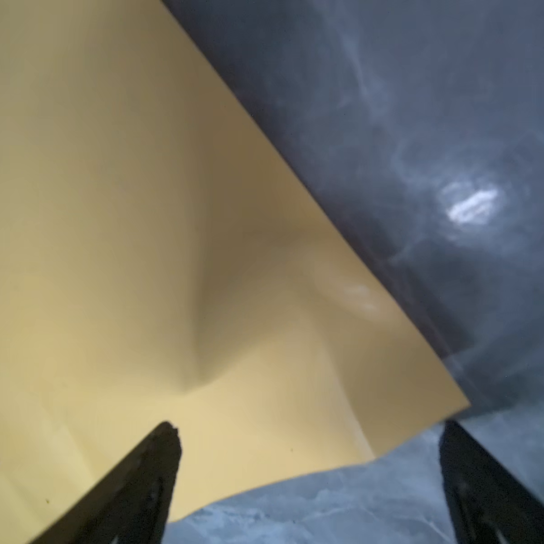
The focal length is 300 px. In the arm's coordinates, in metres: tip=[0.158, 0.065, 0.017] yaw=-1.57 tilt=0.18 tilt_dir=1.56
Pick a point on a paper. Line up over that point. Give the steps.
Paper: at (105, 274)
Going straight down, the gripper lands at: (305, 406)
Error right in the image ≈ -0.063 m
Error up in the image ≈ 0.043 m
Image right, in the arm's axes = (cos(yaw), sin(yaw)) = (cos(-1.57), sin(-1.57)) = (0.001, -1.000)
Image up, in the arm's axes = (-sin(yaw), cos(yaw)) = (1.000, 0.001)
Move = error right × image right + error up × image up = -0.063 × (0.001, -1.000) + 0.043 × (1.000, 0.001) = (0.043, 0.063) m
New position = tip + move = (0.158, 0.065) + (0.043, 0.063) = (0.201, 0.128) m
Length of the move = √(0.043² + 0.063²) = 0.076 m
Lined up to begin with (within 0.02 m)? 0.076 ≥ 0.02, so no
